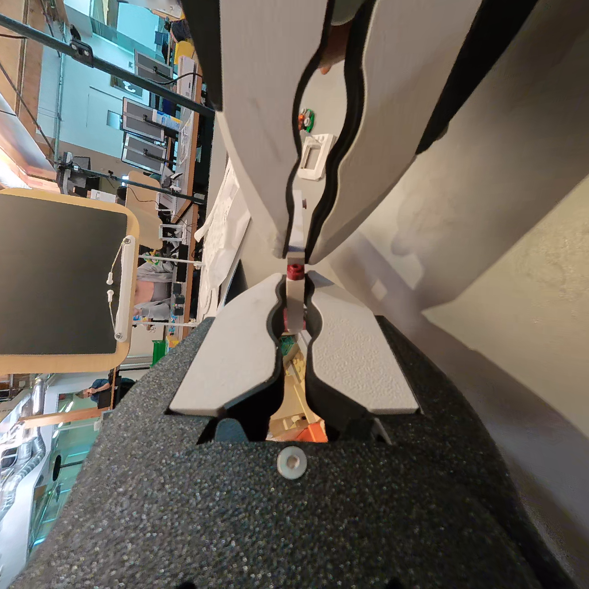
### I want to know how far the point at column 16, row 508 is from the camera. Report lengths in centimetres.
443.9

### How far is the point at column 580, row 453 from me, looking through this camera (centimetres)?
9.3

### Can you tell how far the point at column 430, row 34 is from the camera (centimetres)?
6.4

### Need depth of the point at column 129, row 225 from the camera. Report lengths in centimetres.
50.7

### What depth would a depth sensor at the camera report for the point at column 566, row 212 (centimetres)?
10.1

